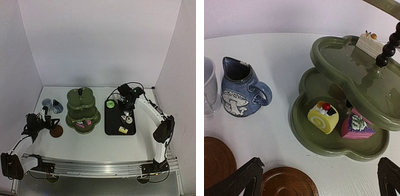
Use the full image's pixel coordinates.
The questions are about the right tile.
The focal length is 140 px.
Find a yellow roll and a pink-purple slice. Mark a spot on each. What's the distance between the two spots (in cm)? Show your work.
Yellow roll: pixel (323, 116), depth ≈ 25.6 cm
Pink-purple slice: pixel (356, 127), depth ≈ 27.8 cm
Offset in the image plane ≈ 7.5 cm
Depth offset = 27.8 - 25.6 = 2.2 cm
Distance = sqrt(offset in the image plane^2 + depth offset^2) = sqrt(7.5^2 + 2.2^2) = 7.8 cm
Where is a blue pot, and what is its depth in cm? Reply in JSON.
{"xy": [237, 91], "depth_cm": 20.8}
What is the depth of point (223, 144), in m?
0.196
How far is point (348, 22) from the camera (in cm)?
58.2
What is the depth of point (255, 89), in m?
0.230
